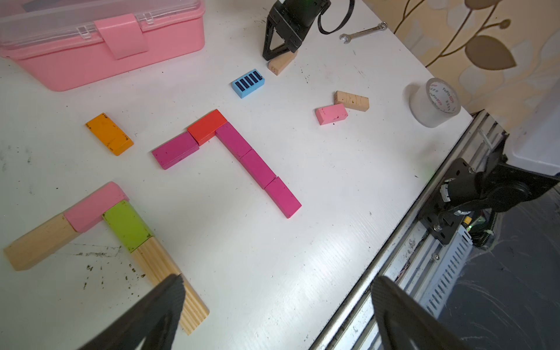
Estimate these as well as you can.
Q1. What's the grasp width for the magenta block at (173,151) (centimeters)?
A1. 3.3 centimeters

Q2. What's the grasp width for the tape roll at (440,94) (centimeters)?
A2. 10.6 centimeters

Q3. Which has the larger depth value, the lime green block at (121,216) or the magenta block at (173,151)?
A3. the magenta block

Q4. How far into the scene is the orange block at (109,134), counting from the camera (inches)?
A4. 10.9 inches

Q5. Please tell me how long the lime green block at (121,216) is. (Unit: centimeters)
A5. 5.9 centimeters

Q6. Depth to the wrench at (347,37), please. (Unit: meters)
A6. 0.476 meters

